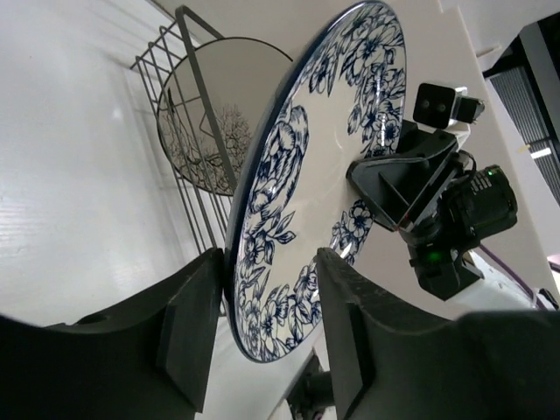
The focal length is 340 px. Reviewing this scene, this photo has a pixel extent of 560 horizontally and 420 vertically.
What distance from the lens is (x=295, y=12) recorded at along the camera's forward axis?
781 millimetres

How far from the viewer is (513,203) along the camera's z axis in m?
0.342

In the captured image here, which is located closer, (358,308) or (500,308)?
(358,308)

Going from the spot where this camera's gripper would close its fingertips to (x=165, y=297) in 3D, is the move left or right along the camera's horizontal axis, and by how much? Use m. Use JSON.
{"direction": "left", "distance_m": 0.024}

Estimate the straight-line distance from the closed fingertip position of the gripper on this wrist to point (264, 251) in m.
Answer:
0.029

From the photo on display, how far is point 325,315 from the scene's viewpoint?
12.2 cm

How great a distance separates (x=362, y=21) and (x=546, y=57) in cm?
386.4

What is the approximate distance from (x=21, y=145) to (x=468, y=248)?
44.4cm

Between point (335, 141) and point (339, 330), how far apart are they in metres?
0.149

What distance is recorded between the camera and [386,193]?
0.956ft

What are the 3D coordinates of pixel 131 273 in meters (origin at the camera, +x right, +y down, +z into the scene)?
(-0.159, 0.062, 0.359)

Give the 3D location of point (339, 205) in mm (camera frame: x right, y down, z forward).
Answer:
(43, -7, 256)

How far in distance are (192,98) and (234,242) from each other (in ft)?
1.216

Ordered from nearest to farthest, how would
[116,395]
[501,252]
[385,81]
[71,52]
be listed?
[116,395] < [385,81] < [71,52] < [501,252]

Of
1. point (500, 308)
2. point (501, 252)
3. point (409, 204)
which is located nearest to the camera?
point (409, 204)

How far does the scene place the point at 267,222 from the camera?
0.569 ft

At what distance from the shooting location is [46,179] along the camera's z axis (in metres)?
0.300

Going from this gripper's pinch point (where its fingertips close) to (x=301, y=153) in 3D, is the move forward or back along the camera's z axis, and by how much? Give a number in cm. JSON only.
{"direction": "forward", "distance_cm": 3.4}

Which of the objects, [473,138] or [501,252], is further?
[473,138]

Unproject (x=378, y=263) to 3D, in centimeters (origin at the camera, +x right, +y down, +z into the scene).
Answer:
(25.3, 12.9, 90.2)

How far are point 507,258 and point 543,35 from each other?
11.107 feet

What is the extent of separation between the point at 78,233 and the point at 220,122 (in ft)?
0.746

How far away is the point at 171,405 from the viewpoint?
0.269ft

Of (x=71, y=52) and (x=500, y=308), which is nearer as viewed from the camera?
(x=71, y=52)

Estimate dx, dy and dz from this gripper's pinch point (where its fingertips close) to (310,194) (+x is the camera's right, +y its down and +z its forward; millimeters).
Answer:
(23, -29, 60)

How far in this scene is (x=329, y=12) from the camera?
81.9 cm

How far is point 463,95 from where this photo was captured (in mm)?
328
